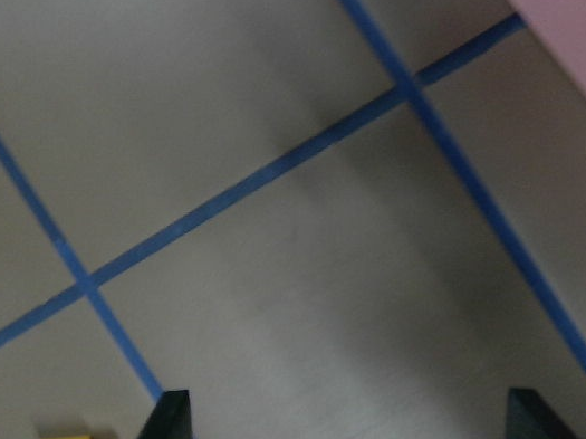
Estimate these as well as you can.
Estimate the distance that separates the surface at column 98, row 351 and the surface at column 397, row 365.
About 19.2 centimeters.
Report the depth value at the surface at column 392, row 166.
About 30.0 centimeters.
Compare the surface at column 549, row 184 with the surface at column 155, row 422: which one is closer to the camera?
The surface at column 155, row 422.
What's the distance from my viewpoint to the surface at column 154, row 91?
About 32.0 centimeters.
